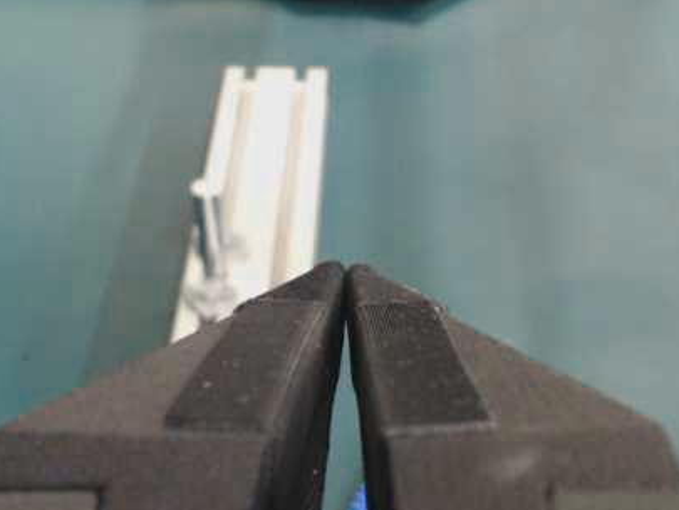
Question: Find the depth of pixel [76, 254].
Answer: 54.1 cm

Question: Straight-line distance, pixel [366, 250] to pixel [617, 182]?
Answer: 15.2 cm

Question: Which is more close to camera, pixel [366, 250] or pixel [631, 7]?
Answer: pixel [366, 250]

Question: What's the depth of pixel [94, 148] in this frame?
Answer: 60.9 cm

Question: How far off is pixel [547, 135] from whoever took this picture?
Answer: 61.9 cm

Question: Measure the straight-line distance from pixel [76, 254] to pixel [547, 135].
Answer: 27.4 cm

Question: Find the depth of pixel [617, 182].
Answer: 58.8 cm

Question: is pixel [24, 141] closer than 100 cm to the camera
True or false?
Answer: true

